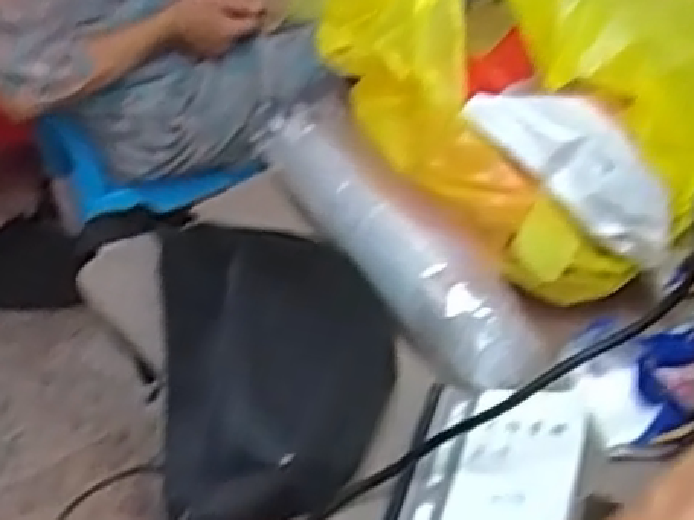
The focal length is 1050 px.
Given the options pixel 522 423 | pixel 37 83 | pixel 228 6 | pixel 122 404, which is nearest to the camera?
pixel 522 423

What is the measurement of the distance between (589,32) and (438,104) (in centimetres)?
10.7

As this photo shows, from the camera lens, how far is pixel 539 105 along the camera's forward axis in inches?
24.87

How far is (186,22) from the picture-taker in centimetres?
126.8

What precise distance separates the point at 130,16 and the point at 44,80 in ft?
0.675

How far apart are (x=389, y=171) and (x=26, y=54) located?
0.574 meters

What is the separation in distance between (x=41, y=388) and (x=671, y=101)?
3.648 feet

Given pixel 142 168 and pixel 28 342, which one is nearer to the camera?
pixel 142 168

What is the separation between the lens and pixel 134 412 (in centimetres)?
146.5

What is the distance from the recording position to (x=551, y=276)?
0.645 meters

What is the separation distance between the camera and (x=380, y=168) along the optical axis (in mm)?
705

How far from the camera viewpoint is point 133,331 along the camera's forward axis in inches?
30.19

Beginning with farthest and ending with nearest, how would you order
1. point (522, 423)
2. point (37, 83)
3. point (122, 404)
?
point (122, 404), point (37, 83), point (522, 423)

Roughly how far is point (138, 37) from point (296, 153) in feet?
1.819

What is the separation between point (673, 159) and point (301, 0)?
0.954 feet

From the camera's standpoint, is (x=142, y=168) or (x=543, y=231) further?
(x=142, y=168)

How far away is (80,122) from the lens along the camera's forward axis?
50.84 inches

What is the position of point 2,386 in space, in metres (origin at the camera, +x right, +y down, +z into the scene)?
(-0.484, 0.178, 1.526)

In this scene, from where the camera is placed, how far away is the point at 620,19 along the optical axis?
24.92 inches

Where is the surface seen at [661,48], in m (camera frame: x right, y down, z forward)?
(0.192, -0.129, 0.627)

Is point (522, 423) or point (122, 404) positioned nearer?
point (522, 423)

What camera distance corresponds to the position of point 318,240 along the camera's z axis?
760 millimetres

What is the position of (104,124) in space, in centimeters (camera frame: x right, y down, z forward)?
(-29.3, -16.5, 129.2)
